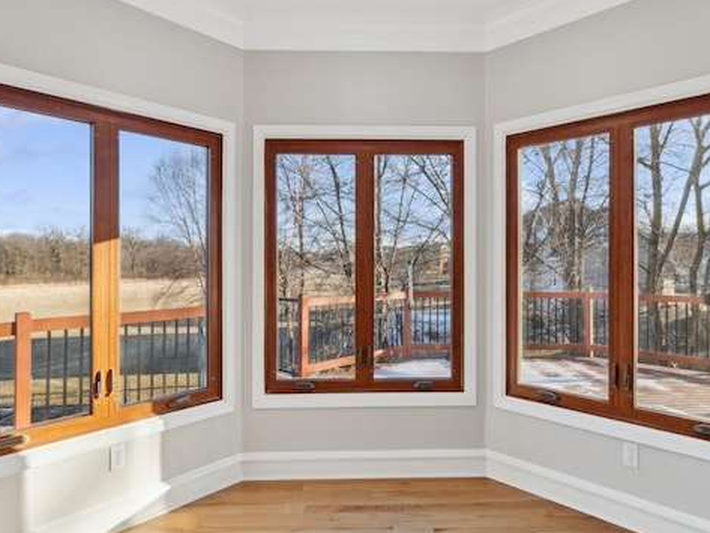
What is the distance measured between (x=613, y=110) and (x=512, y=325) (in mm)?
1361

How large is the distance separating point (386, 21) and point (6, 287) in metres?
2.55

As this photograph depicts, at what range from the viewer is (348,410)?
12.3ft

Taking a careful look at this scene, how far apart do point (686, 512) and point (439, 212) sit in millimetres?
2098

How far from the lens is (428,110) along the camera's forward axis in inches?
147

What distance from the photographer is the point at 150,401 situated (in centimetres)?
328

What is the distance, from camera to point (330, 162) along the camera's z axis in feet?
12.3

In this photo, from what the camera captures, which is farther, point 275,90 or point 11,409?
point 275,90

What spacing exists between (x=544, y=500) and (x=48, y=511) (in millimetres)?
2596

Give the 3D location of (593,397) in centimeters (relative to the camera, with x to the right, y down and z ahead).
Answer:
(133, 73, 327)

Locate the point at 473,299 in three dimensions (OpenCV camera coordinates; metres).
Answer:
(0.75, 0.21, 3.74)

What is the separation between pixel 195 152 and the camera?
3.53m

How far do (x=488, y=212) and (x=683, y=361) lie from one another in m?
1.39

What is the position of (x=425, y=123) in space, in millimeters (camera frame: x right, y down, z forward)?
(444, -895, 3720)

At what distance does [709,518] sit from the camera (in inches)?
107

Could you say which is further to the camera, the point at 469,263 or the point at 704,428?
the point at 469,263

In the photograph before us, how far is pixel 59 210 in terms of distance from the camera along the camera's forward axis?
2891 millimetres

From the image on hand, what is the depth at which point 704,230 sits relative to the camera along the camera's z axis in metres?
2.82

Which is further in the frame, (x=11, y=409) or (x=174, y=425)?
(x=174, y=425)

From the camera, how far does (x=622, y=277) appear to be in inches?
124

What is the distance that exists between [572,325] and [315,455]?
176 cm
